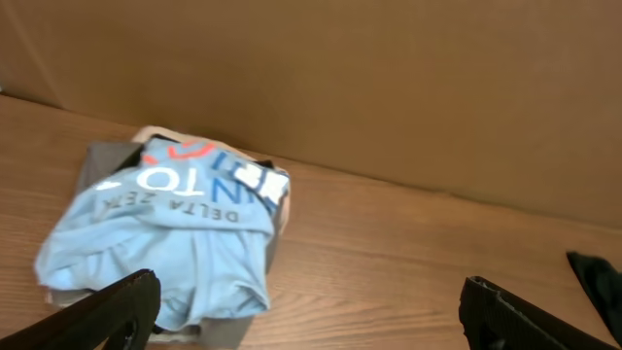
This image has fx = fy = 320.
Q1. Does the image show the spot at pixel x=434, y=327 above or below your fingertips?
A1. below

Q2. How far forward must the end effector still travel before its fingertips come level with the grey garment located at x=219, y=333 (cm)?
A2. 20.3 cm

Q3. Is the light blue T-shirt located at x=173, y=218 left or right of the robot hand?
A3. left

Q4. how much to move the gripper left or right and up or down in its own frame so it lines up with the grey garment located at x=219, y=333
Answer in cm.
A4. 12.0 cm to the left / 28.9 cm down

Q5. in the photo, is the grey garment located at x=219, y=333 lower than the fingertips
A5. yes

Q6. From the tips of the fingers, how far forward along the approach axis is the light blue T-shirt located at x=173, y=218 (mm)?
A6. 198 mm

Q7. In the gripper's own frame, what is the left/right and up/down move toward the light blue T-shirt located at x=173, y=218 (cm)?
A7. 14.1 cm to the left / 10.8 cm down

